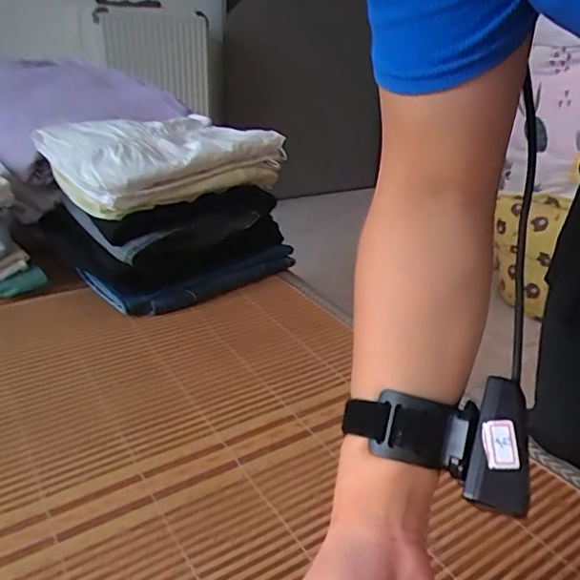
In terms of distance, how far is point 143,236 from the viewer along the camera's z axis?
698 millimetres

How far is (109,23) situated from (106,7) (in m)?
0.06

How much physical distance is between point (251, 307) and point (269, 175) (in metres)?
0.20

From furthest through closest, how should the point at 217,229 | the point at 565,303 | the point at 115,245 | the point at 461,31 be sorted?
the point at 217,229, the point at 115,245, the point at 565,303, the point at 461,31

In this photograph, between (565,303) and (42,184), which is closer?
(565,303)

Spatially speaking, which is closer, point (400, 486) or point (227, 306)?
point (400, 486)

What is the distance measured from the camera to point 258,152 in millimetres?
762

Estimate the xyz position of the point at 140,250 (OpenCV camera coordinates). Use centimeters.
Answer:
(-18.8, -5.0, 69.1)

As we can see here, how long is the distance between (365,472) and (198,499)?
0.698 feet

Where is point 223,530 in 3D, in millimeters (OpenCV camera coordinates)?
(-52, 189, 430)

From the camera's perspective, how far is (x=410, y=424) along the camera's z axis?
29.0 cm

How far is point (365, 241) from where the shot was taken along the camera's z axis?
340 mm

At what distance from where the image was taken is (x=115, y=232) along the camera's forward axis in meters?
0.69

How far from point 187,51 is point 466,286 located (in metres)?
1.68

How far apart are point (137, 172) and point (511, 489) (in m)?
0.54

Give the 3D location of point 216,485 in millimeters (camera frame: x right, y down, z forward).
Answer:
(-63, 166, 467)

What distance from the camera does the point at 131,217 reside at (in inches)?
27.30

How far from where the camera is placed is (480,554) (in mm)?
416

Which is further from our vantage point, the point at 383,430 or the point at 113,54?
the point at 113,54

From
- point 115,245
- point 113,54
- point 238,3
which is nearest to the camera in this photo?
point 115,245

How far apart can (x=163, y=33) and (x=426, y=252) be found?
5.430 ft

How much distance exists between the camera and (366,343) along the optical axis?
1.049 ft

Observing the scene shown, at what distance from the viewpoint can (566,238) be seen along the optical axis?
1.630ft
